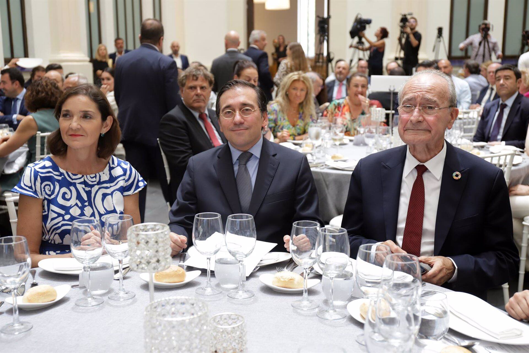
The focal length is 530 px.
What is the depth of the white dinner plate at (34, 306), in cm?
133.2
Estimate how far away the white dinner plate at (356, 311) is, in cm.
127.9
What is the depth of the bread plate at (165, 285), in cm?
148.0
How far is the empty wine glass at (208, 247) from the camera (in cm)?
140.5
